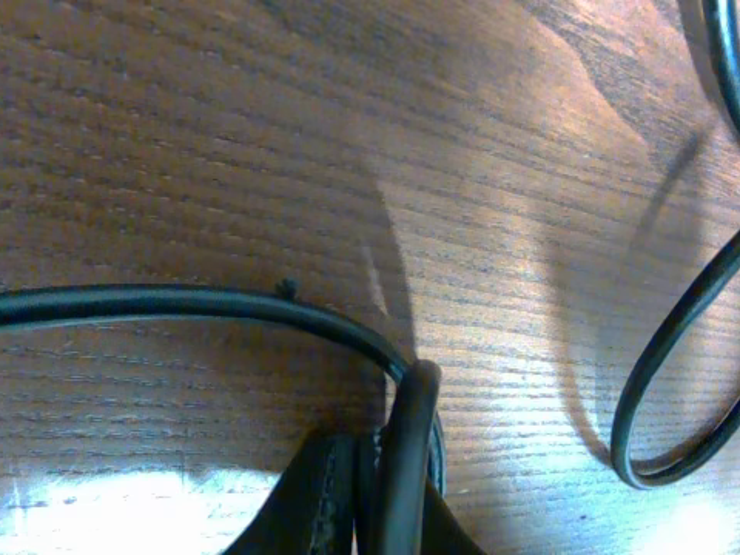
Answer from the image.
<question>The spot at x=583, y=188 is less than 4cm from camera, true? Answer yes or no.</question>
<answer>No.</answer>
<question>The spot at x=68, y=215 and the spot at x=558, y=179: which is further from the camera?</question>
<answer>The spot at x=558, y=179.</answer>
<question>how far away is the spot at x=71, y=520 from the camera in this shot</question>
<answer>Roughly 7.8cm.</answer>
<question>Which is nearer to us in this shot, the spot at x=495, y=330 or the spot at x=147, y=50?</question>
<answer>The spot at x=147, y=50.</answer>
